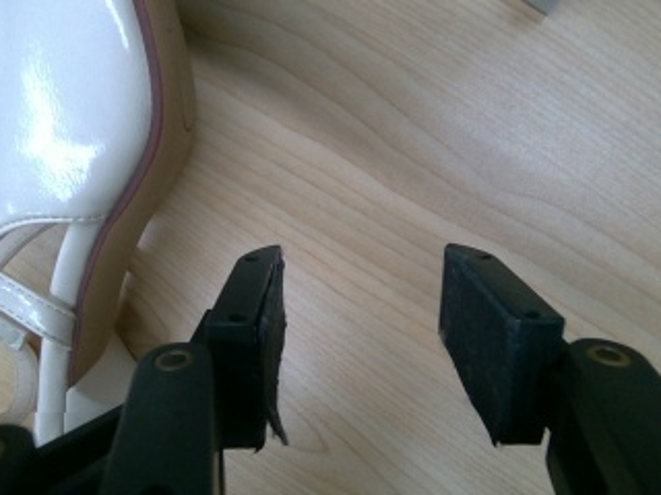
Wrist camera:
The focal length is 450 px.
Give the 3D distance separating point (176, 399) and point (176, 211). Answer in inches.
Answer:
5.2
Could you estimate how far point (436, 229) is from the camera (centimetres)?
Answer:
17.3
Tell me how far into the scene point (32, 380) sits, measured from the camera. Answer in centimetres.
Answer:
18.1
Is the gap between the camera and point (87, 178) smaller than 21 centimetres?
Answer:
Yes.
